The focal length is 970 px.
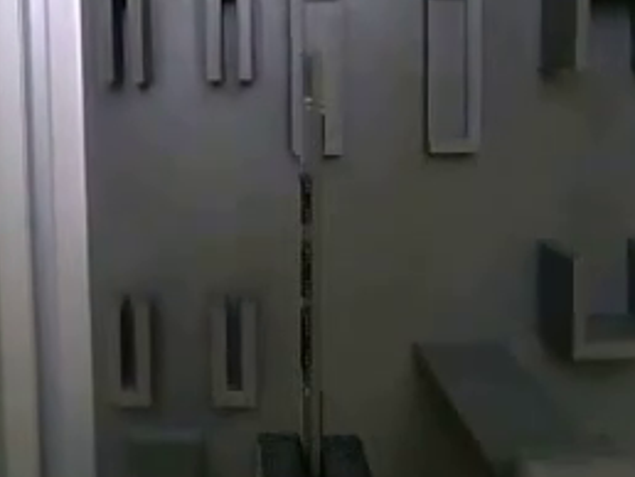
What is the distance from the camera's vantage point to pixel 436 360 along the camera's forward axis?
329 millimetres

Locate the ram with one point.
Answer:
(308, 279)

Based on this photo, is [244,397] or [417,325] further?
[417,325]

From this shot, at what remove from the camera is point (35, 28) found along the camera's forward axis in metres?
0.34

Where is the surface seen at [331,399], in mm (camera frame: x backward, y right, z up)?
(-357, 4, -58)

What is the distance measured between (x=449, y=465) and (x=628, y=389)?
0.07 m

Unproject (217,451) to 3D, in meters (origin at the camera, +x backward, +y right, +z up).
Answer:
(-0.358, -0.037, -0.077)

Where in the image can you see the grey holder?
[483,232]

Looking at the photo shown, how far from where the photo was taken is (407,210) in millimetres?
347

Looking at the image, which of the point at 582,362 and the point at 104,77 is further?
the point at 582,362

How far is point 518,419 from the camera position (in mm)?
253

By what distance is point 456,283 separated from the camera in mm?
353

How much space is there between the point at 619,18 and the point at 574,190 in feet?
0.20

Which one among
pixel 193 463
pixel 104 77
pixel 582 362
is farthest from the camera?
pixel 582 362

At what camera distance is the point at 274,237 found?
1.134 feet

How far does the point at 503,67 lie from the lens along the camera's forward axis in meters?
0.34

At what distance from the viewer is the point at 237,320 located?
33.8 centimetres

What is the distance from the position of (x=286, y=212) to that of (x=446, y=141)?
0.200ft

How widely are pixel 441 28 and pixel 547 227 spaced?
0.08 meters
